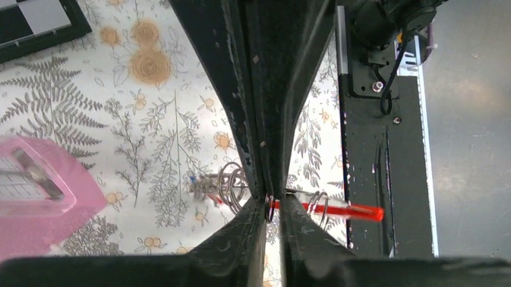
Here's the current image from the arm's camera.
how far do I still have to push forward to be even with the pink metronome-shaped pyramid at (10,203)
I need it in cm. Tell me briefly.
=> About 3.8 cm.
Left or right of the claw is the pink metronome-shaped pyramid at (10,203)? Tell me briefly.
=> Left, I think.
